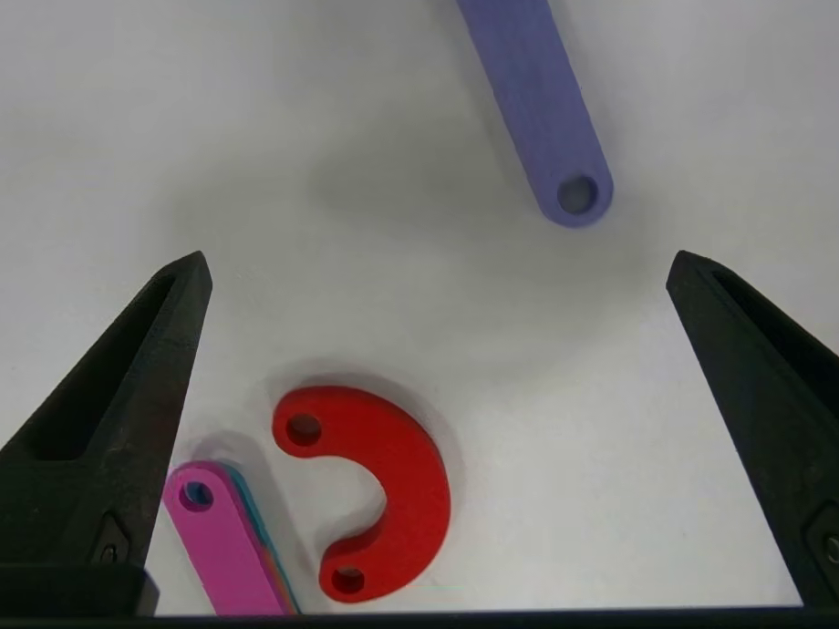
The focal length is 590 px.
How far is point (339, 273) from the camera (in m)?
0.157
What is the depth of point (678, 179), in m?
0.148
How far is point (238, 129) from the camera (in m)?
0.149
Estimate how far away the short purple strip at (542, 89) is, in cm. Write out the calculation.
Physical size ≈ 1.9 cm
Opposite edges: (495, 108), (574, 77)
Apparent size = √((574 − 495)² + (108 − 77)²) = 85 px
Distance from the camera = focal length × physical size ÷ apparent size = 590 × 1.9 ÷ 85 = 13.2 cm
